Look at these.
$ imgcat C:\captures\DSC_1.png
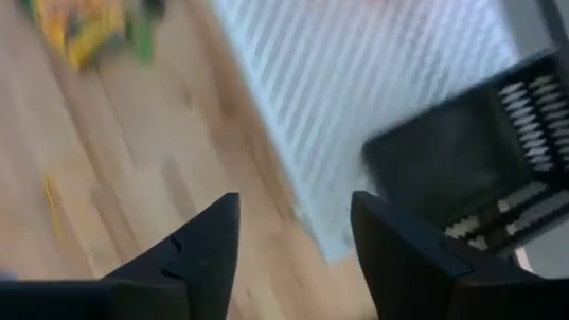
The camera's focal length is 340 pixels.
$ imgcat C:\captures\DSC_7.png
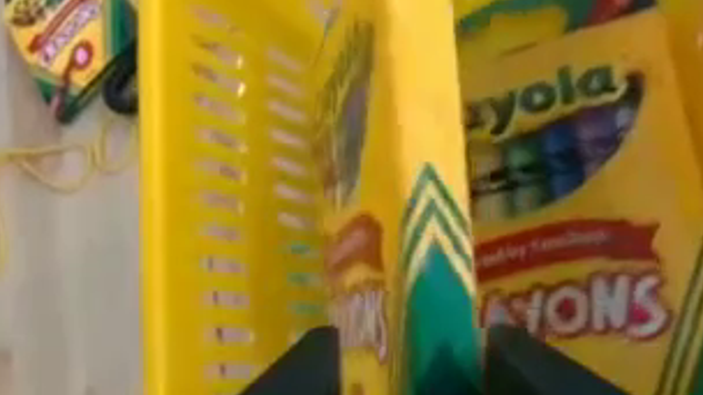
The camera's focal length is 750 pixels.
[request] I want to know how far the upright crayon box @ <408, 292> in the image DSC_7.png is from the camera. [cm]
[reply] 10.1 cm.
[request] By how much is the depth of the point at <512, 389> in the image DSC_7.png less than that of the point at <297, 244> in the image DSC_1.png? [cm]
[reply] 31.6 cm.
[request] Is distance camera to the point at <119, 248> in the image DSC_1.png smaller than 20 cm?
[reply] No.
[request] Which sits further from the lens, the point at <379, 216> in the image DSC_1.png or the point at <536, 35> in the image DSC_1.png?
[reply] The point at <536, 35> in the image DSC_1.png.
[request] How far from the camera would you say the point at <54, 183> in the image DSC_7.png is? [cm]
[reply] 42.4 cm.
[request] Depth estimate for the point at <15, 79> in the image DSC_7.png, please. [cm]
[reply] 46.0 cm.
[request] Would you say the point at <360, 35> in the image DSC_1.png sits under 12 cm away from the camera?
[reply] No.
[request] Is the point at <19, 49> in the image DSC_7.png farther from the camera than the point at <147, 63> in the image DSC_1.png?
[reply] Yes.
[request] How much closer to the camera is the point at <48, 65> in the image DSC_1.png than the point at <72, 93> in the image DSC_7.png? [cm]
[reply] 6.9 cm.
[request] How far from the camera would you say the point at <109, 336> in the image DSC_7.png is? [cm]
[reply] 38.1 cm.
